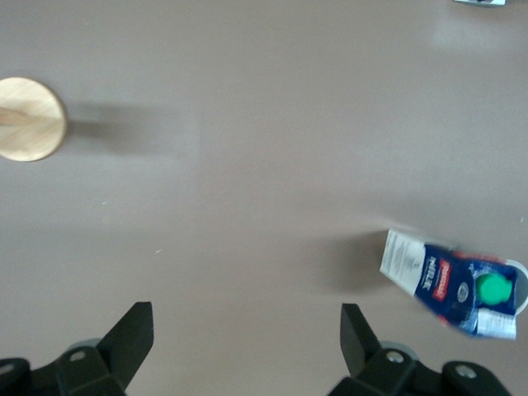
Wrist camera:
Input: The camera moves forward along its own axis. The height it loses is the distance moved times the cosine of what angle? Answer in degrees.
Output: 5
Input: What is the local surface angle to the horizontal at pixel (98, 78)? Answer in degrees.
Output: 0
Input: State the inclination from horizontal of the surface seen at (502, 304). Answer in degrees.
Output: 2
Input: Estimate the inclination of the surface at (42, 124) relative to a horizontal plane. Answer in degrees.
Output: 3
